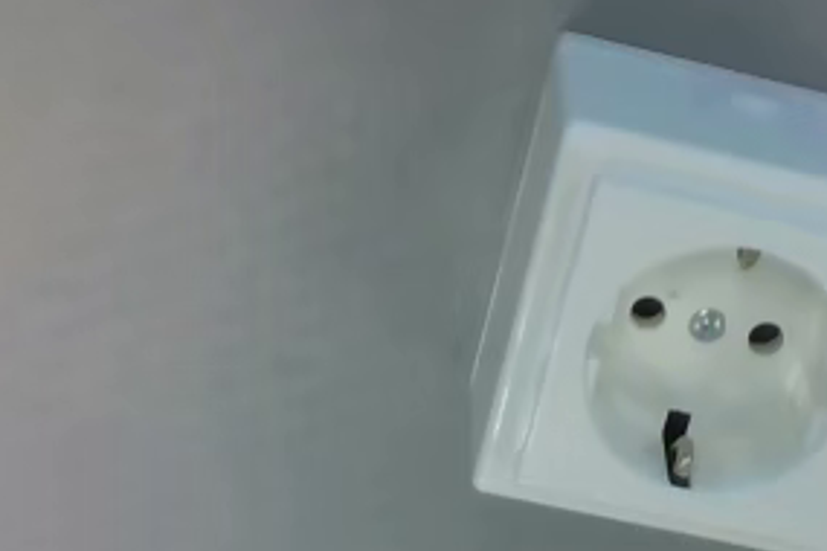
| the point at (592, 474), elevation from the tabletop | 2.0 inches |
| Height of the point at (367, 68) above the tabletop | 0.0 inches |
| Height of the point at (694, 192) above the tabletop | 2.0 inches |
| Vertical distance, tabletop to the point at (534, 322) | 2.0 inches |
